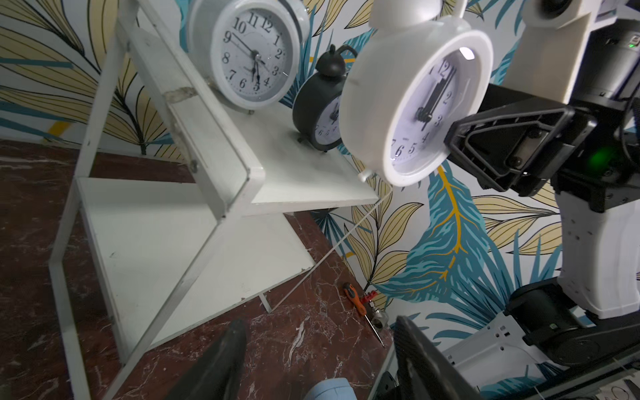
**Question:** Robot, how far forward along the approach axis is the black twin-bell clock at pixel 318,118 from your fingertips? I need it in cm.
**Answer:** 20.7

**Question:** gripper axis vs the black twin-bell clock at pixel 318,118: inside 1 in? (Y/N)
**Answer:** N

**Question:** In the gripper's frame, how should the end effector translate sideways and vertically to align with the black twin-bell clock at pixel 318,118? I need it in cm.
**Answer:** left: 0.1; up: 4.9

